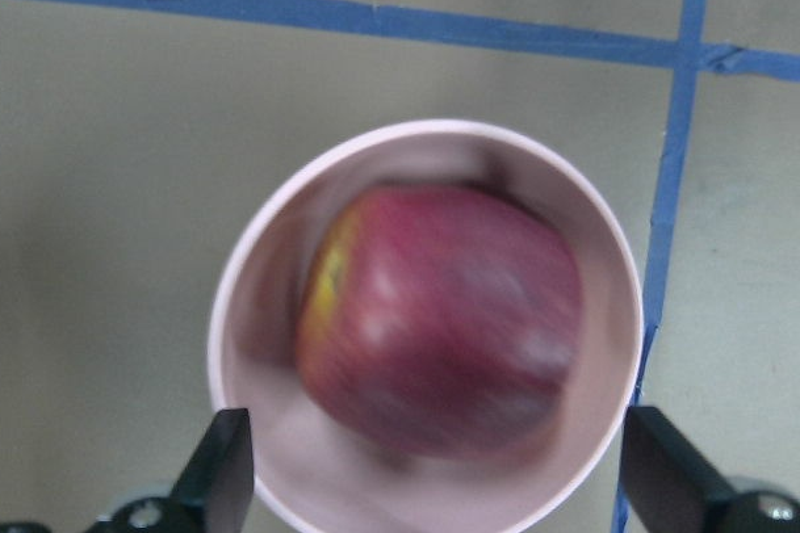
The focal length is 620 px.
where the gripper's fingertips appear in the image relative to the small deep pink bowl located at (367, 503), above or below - above
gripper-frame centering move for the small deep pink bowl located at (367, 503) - left: 2 cm / down: 3 cm
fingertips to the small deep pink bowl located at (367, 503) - 4 cm
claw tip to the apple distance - 3 cm
